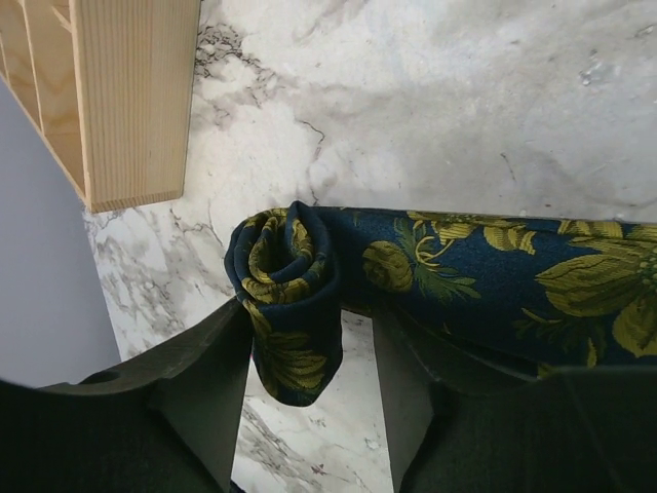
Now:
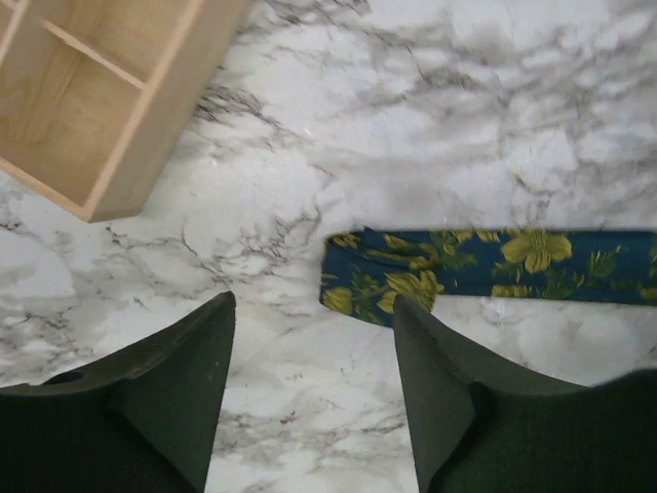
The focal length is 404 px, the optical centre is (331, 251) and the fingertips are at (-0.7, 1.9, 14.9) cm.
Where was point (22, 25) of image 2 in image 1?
[30, 21]
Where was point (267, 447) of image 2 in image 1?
[303, 488]
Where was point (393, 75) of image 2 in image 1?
out of view
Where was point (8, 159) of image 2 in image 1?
[58, 153]
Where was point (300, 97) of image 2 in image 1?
[274, 9]
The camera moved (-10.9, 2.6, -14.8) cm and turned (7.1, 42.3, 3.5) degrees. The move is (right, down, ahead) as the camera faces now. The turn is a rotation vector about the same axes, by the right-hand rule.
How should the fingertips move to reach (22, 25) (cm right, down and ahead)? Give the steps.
Match in image 1: (30, 21)
Lens distortion: small
With the camera's turn undone = (30, 21) rotated by (-7.1, -42.3, -3.5) degrees = (-1493, -352)
Parallax in x = -1493 - 22 = -1515 px
Pixels from centre = -1493 - 331 = -1824 px
Depth = (focal length * move right - pixels from centre * move ahead) / parallax = (404 * (-10.9) - (-1824) * (-14.8)) / (-1515) = (-4403.6 - 26995.2) / (-1515) = -31398.8 / (-1515) = 20.7 cm
Right of the camera ~ -16.1 cm
Down from the camera ~ -11.7 cm
Offset = (right, down, depth) - fingertips = (-16.1, -11.7, 20.7) - (-0.7, 1.9, 14.9) = (-15.4, -13.6, 5.8) cm
Between the fingers? no
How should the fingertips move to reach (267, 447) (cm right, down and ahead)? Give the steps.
Match in image 1: (303, 488)
Lens distortion: small
With the camera's turn undone = (303, 488) rotated by (-7.1, -42.3, -3.5) degrees = (-91, 708)
Parallax in x = -91 - 267 = -358 px
Pixels from centre = -91 - 331 = -422 px
Depth = (focal length * move right - pixels from centre * move ahead) / parallax = (404 * (-10.9) - (-422) * (-14.8)) / (-358) = (-4403.6 - 6245.6) / (-358) = -10649.2 / (-358) = 29.7 cm
Right of the camera ~ -4.8 cm
Down from the camera ~ 14.5 cm
Offset = (right, down, depth) - fingertips = (-4.8, 14.5, 29.7) - (-0.7, 1.9, 14.9) = (-4.1, 12.6, 14.8) cm
Between the fingers? no
